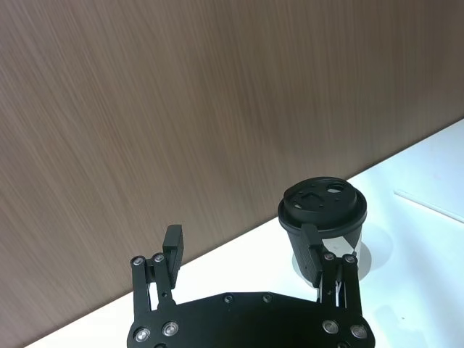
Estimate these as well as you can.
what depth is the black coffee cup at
26.7 centimetres.

